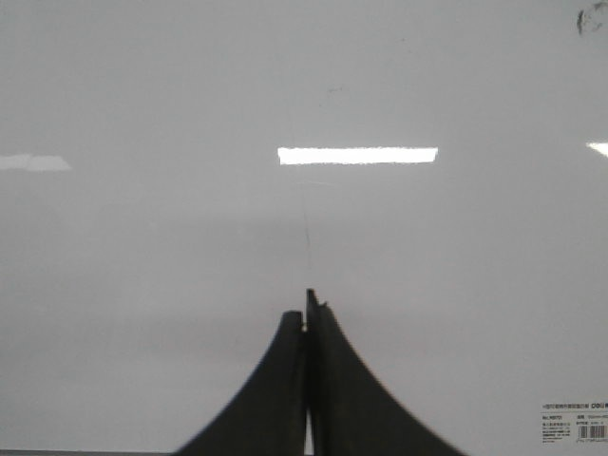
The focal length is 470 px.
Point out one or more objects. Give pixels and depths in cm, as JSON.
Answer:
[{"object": "printed label", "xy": [577, 422], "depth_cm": 31.0}]

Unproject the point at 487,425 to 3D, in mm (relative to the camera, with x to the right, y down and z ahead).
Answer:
(123, 137, 311)

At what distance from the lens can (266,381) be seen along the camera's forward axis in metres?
0.081

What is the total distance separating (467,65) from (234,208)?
175 mm

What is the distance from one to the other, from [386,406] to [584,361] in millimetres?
296

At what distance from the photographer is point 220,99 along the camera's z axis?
30.4 cm

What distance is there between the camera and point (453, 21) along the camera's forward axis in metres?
0.297

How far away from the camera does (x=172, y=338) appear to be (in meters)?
0.316

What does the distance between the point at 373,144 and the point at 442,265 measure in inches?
3.55

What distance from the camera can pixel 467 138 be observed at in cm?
30.1

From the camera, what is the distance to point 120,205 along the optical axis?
0.312m

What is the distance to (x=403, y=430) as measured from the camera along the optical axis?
0.066 meters

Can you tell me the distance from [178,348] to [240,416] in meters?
0.262

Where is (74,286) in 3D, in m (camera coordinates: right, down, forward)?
(-0.152, 0.047, 0.317)

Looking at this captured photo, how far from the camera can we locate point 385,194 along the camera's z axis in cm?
30.4
